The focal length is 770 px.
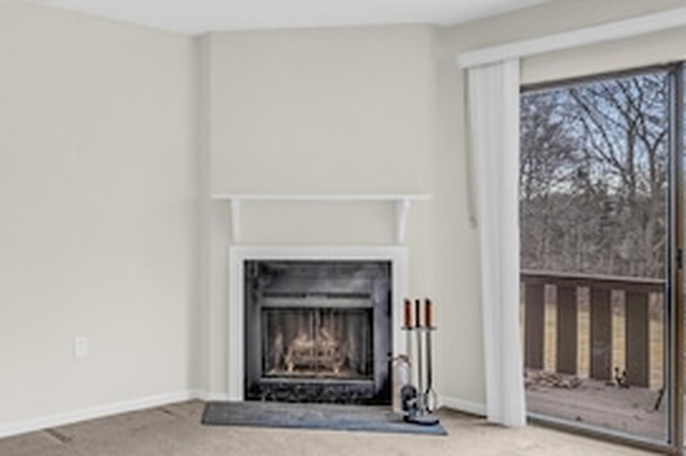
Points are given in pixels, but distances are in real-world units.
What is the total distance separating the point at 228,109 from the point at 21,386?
204 centimetres

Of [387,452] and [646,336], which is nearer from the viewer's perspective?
[387,452]

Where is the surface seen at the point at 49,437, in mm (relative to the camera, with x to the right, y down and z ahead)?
(-1526, 1095, 3777)

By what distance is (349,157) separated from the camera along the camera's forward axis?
15.7 ft

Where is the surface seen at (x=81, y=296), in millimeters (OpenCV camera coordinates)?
(-1474, 387, 4139)

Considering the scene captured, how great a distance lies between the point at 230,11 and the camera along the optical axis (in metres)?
4.27

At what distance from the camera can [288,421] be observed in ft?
14.0

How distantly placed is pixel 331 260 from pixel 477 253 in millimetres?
839

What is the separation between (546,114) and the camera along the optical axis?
4878mm

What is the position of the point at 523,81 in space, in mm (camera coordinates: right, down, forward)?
(955, -817, 4605)

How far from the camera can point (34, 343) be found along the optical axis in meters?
3.90

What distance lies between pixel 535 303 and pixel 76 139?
3.26 m

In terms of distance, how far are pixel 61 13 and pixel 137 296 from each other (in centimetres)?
168

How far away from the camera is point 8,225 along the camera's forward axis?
3760 millimetres

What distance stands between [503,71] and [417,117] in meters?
0.55

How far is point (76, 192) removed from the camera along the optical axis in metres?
4.10

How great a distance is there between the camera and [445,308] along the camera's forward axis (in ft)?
16.0

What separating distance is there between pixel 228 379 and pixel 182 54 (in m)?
2.04

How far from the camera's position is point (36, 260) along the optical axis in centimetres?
390

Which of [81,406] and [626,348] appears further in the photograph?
[626,348]

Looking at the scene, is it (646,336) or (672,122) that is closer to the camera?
(672,122)
